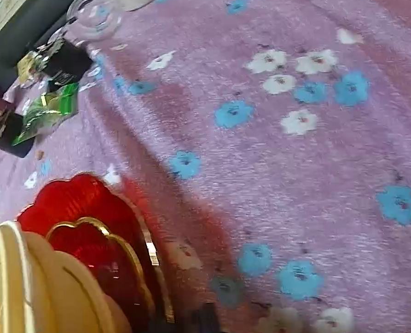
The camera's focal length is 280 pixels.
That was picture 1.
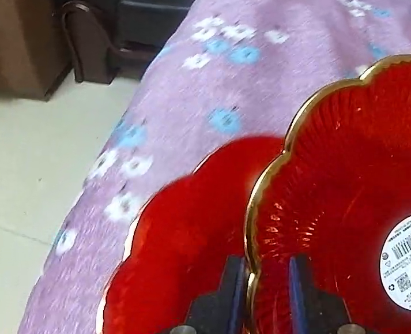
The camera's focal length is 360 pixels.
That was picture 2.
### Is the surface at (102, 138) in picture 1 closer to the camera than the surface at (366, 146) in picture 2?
No

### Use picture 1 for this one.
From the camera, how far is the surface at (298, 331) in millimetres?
115 millimeters

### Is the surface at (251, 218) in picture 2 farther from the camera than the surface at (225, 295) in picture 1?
No

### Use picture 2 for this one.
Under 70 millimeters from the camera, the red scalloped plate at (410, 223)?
No

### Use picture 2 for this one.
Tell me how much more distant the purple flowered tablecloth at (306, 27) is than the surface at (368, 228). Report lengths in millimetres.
174 millimeters

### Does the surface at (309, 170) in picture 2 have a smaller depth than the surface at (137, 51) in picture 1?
Yes

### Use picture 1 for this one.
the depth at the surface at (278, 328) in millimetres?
120 millimeters

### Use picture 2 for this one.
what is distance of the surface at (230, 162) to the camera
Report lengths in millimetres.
172 millimeters

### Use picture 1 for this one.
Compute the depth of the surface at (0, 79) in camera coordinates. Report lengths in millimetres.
1266 millimeters

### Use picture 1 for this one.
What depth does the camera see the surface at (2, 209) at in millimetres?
335 millimeters

